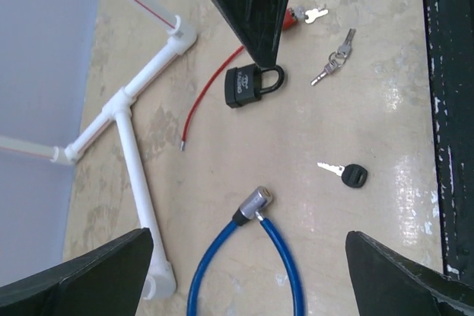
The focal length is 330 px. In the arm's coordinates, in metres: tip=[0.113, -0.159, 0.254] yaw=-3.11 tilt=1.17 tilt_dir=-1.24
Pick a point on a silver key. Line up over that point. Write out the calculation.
Silver key: at (337, 169)
Going straight down, the gripper lands at: (383, 253)
Offset right in the picture ~ -0.046 m
Offset up in the picture ~ 0.099 m
Picture right, in the arm's axes = (cos(yaw), sin(yaw)) = (cos(-3.11), sin(-3.11)) = (-1.000, -0.032)
Picture up, in the arm's axes = (-sin(yaw), cos(yaw)) = (0.032, -1.000)
Move = offset right * picture right + offset up * picture up = -0.046 * (-1.000, -0.032) + 0.099 * (0.032, -1.000) = (0.049, -0.098) m
Target = tip + move = (0.113, -0.159) + (0.049, -0.098) = (0.162, -0.257) m
Length of the move = sqrt(0.049**2 + (-0.098)**2) = 0.110 m
Lined up before moving (within 0.02 m)? 0.110 >= 0.02, so no
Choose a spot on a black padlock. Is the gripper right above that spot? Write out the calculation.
Black padlock: at (245, 90)
Going straight down, the gripper lands at: (383, 253)
Offset right in the picture ~ -0.163 m
Offset up in the picture ~ 0.223 m
Picture right, in the arm's axes = (cos(yaw), sin(yaw)) = (cos(-3.11), sin(-3.11)) = (-1.000, -0.032)
Picture up, in the arm's axes = (-sin(yaw), cos(yaw)) = (0.032, -1.000)
Move = offset right * picture right + offset up * picture up = -0.163 * (-1.000, -0.032) + 0.223 * (0.032, -1.000) = (0.170, -0.218) m
Target = tip + move = (0.113, -0.159) + (0.170, -0.218) = (0.283, -0.377) m
Length of the move = sqrt(0.170**2 + (-0.218)**2) = 0.276 m
Lined up (within 0.02 m)? 0.276 >= 0.02, so no
